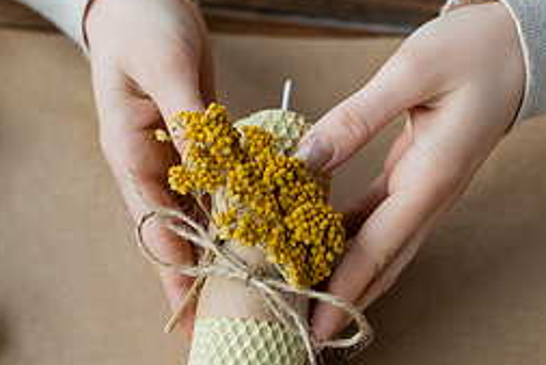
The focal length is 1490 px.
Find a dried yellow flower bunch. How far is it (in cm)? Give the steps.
Pixel: (257, 193)
Edges: (175, 117), (331, 266)
Span in the image = √((331 − 175)² + (266 − 117)²) = 216 px
True span ≈ 8.1 cm
Depth = focal length × true span / span in the image = 1490 × 8.1 / 216 = 55.9 cm
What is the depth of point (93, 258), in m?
0.683
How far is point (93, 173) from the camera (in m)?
0.711
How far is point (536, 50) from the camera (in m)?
0.637
